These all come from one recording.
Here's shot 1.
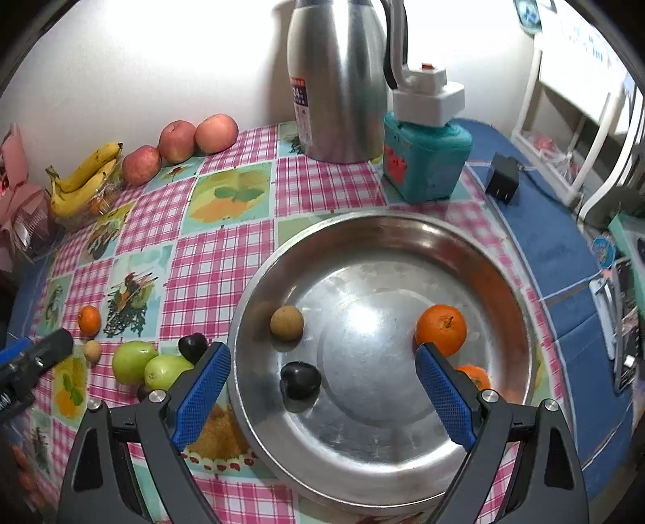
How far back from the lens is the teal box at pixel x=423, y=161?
About 201 mm from the camera.
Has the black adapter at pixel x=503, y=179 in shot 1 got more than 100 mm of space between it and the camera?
Yes
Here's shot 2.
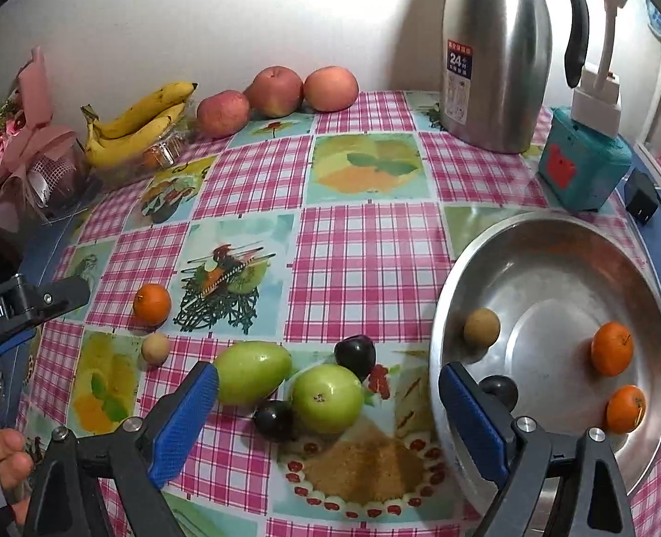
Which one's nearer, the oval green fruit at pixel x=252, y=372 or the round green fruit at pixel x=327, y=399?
The round green fruit, it seems.
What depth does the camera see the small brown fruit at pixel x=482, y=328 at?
Estimated at 155 mm.
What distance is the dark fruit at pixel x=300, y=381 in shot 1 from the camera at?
Its depth is about 155 mm.
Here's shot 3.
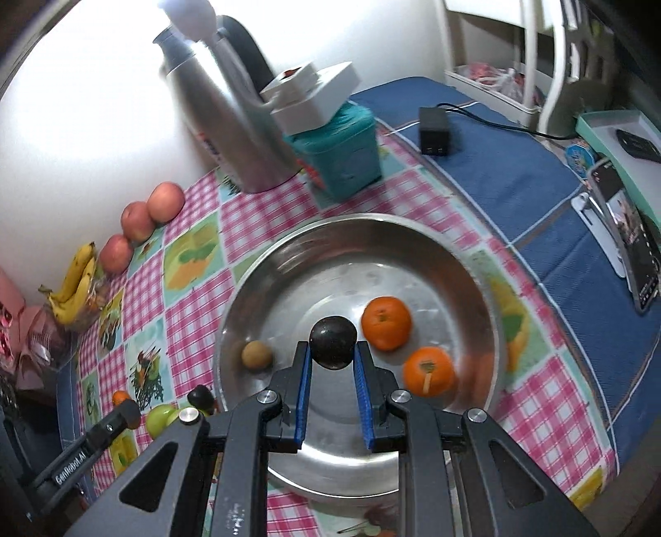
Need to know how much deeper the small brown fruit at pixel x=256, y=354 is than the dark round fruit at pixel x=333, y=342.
90 mm farther.
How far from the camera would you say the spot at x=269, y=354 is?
I'd estimate 210 mm.
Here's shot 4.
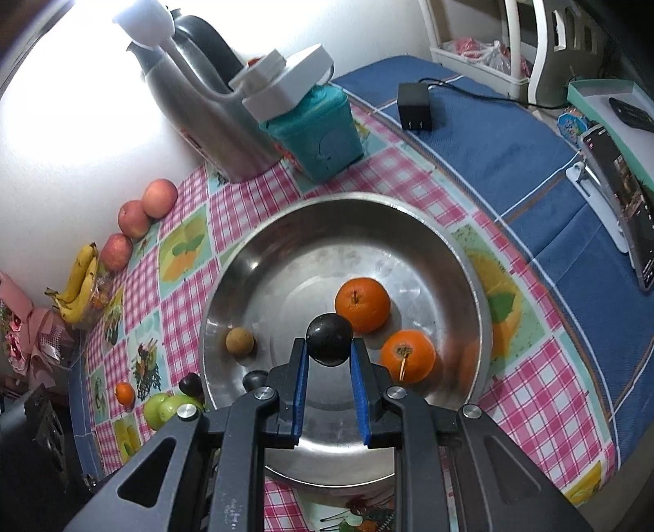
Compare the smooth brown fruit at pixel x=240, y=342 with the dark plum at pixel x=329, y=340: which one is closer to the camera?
That's the dark plum.
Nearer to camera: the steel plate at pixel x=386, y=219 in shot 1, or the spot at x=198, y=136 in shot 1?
It looks like the steel plate at pixel x=386, y=219 in shot 1 is nearer.
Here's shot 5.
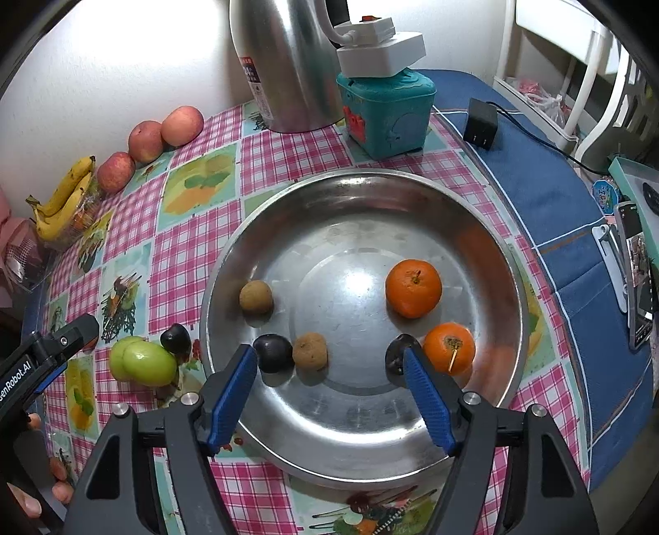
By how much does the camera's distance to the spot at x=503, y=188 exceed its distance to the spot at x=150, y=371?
That's about 51 mm.
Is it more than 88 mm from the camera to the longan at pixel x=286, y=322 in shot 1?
Yes
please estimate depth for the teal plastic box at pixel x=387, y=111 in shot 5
Maybe 176 mm.
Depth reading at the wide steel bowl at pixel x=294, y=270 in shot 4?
230 mm or so.
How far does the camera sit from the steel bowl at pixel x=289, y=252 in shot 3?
Roughly 230 mm from the viewpoint.
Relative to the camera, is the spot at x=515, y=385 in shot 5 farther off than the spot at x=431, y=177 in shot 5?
No
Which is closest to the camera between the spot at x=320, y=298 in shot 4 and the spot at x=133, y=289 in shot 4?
The nearer one is the spot at x=320, y=298 in shot 4.
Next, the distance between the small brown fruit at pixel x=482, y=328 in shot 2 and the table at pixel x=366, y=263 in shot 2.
About 98 mm.
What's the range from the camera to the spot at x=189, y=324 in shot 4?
Close to 260 mm.
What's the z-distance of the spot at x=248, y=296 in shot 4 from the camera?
231 mm or so.
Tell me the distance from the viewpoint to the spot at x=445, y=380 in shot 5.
81 mm.
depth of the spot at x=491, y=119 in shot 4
209 mm, roughly.
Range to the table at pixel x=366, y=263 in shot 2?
I'd estimate 217 mm.
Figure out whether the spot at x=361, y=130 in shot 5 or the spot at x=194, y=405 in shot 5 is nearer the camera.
The spot at x=194, y=405 in shot 5, I think.
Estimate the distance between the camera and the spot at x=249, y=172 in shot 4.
I'd say 301 mm.
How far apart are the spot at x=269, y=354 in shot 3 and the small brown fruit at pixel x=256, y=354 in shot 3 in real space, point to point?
Around 12 mm, point to point.
